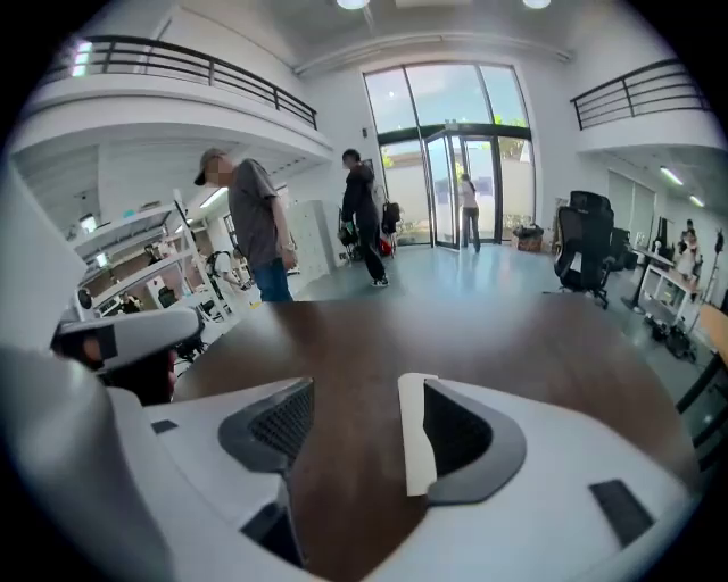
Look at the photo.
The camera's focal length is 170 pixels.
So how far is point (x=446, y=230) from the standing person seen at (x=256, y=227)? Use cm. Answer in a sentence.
The distance separating point (x=446, y=230) and the standing person seen at (x=256, y=227) is roughly 407.3 centimeters.
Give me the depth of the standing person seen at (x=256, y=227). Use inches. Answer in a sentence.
The distance from the camera to the standing person seen at (x=256, y=227) is 33.3 inches.
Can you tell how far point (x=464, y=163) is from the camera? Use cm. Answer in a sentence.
The range from the camera to point (x=464, y=163) is 293.8 centimeters.
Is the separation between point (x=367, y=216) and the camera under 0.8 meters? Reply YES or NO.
NO.
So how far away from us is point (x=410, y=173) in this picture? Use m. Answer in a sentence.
From the viewpoint of this photo, point (x=410, y=173) is 3.367 meters away.
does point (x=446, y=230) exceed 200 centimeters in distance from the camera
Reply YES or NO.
YES.
